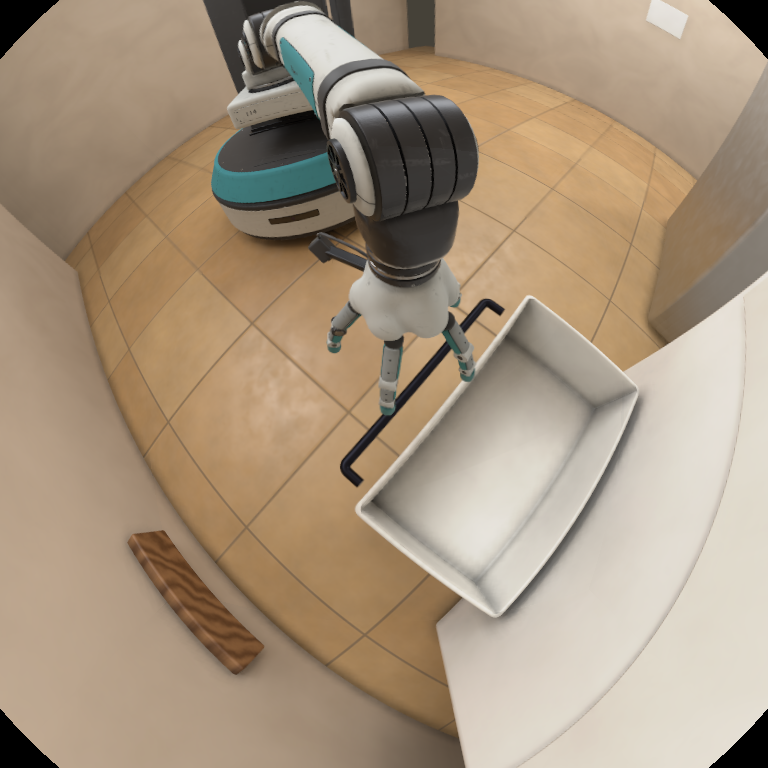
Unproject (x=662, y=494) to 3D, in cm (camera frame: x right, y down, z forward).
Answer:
(33.1, 13.1, 23.5)

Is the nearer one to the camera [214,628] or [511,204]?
[214,628]

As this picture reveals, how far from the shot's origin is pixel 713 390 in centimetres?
22.5

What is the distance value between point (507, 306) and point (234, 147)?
933mm

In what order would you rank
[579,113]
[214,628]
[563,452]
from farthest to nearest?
[579,113]
[563,452]
[214,628]

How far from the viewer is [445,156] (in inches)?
4.61

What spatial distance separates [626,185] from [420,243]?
5.158 ft

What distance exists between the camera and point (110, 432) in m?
0.576

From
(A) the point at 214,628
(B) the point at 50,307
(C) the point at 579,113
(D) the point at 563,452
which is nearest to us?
(A) the point at 214,628

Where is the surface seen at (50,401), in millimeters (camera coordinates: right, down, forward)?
(-791, 42, 401)

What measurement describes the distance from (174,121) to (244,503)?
7.392 ft

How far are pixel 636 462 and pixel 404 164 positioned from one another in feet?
1.558

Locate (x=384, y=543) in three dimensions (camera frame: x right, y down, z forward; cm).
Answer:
(0.1, 32.8, 56.4)

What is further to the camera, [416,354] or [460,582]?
[416,354]

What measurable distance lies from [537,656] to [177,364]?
98.7 centimetres

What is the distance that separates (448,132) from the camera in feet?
0.363

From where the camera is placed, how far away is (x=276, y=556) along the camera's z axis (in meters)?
0.564

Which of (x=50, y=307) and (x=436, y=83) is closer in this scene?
(x=50, y=307)

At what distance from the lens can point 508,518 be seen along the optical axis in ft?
1.668

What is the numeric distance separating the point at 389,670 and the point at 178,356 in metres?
0.977

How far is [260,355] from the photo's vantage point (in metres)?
0.707

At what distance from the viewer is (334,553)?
562mm

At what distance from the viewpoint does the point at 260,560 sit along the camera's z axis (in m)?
0.561
